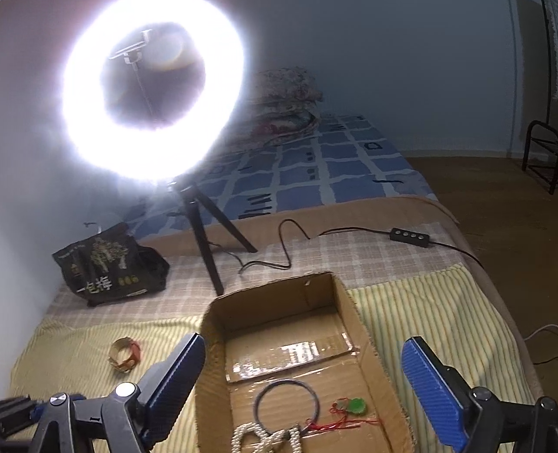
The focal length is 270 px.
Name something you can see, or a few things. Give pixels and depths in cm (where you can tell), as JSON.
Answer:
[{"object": "tripod", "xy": [204, 246], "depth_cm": 41.6}, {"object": "switch", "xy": [411, 234], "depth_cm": 41.4}, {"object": "cardboard box", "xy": [285, 301], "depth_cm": 33.1}, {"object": "brown wristband", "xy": [124, 352], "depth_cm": 35.1}, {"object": "dark bangle", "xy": [285, 401]}]

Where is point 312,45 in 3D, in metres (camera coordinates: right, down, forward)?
(0.157, -1.030, 1.252)

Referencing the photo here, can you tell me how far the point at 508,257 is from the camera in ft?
2.420

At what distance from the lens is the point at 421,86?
4.267ft

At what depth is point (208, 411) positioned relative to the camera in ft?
0.692

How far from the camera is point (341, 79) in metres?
1.355

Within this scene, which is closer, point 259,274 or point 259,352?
point 259,352

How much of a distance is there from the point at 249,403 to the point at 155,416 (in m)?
0.235

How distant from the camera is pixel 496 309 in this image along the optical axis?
0.263 meters

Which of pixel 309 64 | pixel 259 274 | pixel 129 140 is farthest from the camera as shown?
pixel 309 64

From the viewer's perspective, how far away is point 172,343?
346 millimetres

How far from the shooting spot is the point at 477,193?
111.0cm

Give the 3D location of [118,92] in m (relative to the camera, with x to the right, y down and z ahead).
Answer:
(-0.231, -0.199, 0.300)

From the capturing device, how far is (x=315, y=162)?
0.852m

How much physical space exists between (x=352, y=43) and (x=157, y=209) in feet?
4.334

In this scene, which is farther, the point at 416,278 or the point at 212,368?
the point at 416,278

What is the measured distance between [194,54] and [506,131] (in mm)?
2044

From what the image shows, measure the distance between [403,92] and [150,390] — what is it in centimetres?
173.3
